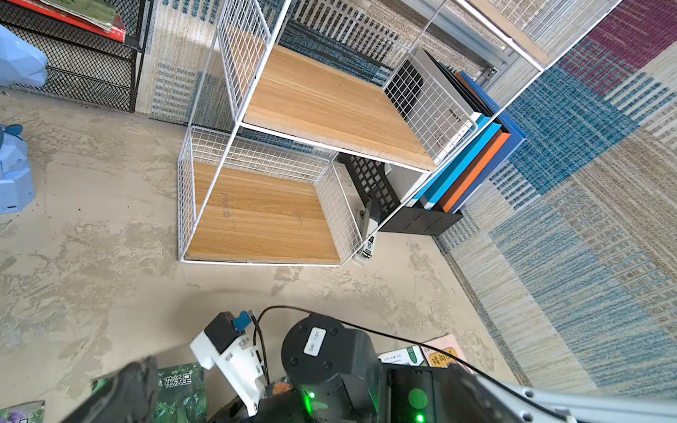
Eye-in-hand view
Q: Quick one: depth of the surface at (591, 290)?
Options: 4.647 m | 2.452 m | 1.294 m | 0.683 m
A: 0.683 m
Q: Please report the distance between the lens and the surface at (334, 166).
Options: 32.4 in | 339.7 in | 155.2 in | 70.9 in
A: 32.4 in
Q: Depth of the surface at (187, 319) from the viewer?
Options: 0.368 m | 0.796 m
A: 0.368 m
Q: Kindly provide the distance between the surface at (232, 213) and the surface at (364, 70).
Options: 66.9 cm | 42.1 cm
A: 42.1 cm
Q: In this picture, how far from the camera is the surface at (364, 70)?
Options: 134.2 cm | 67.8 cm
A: 67.8 cm
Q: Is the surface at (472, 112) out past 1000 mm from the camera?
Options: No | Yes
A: No
